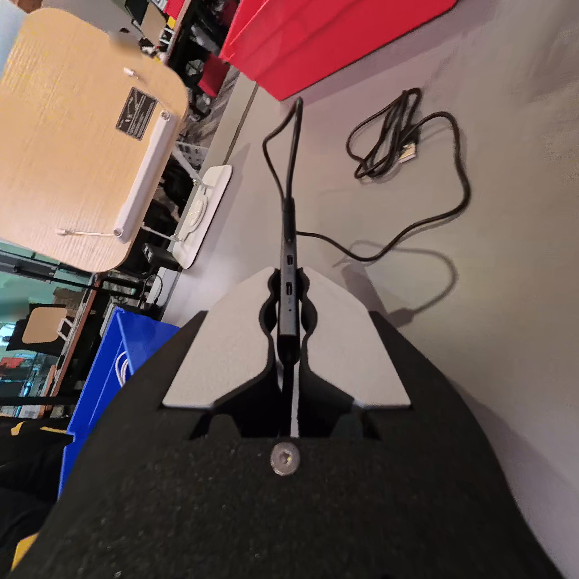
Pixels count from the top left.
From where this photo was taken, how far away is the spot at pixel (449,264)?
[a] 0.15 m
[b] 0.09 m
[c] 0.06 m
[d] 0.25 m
a
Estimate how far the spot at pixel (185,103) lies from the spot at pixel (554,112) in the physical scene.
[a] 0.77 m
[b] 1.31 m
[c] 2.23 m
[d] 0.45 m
d
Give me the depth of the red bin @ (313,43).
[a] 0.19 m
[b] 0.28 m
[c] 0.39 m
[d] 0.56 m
b
